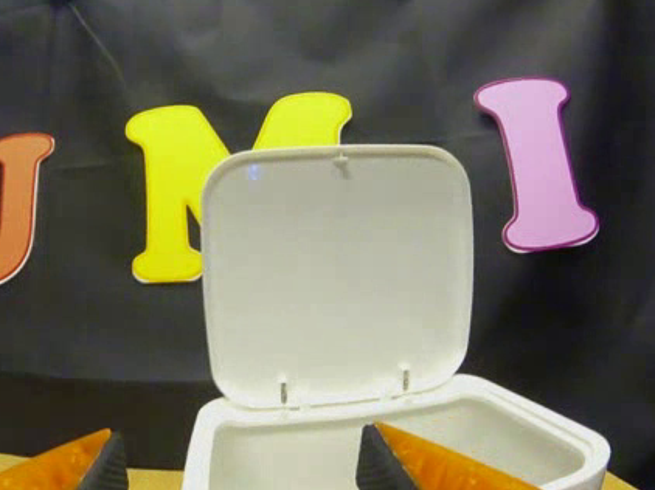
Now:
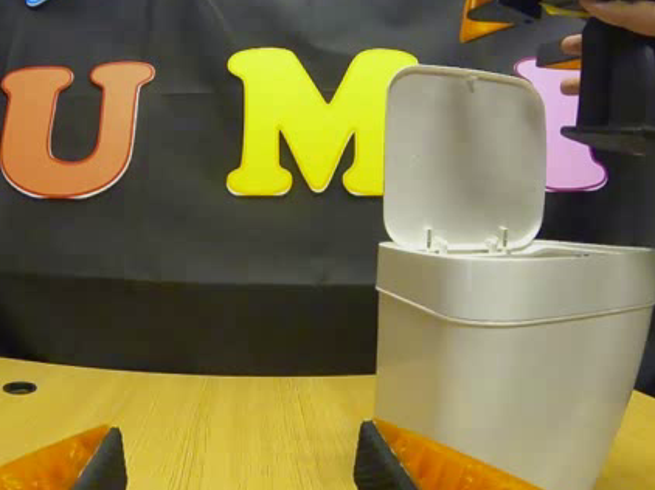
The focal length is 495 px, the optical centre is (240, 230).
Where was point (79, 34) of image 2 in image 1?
out of view
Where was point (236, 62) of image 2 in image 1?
[135, 127]
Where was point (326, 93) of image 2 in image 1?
[239, 152]
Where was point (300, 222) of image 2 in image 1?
hidden
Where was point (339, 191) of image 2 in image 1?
hidden
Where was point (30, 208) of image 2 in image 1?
out of view
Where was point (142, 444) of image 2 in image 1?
out of view
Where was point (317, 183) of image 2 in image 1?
hidden
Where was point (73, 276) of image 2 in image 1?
out of view
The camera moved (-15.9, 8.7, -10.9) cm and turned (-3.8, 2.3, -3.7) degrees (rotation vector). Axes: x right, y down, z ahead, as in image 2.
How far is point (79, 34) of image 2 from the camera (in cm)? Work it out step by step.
Match in image 1: out of view, so can't triangulate
Estimated depth ≈ 81.5 cm
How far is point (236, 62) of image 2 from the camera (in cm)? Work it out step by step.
Match in image 1: (135, 127)
Lens distortion: too large to triangulate
Estimated depth ≈ 78.8 cm
